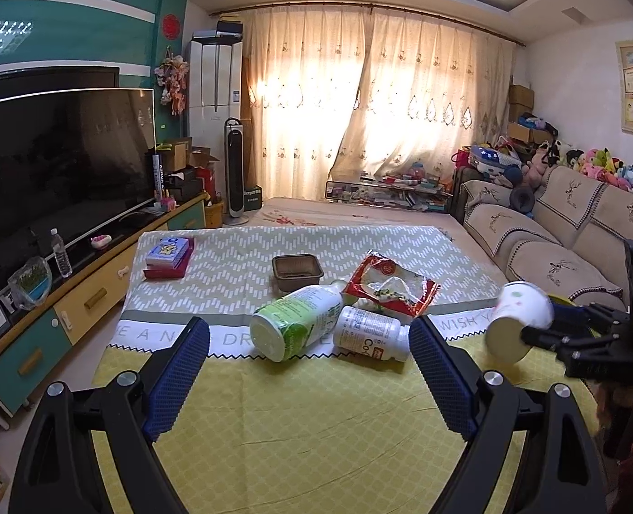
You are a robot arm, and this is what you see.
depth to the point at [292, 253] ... 49.8 cm
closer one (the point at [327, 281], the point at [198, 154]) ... the point at [327, 281]
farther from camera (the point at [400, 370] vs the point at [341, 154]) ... the point at [341, 154]
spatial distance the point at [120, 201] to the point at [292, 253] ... 161.4 cm
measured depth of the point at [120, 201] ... 147.5 cm
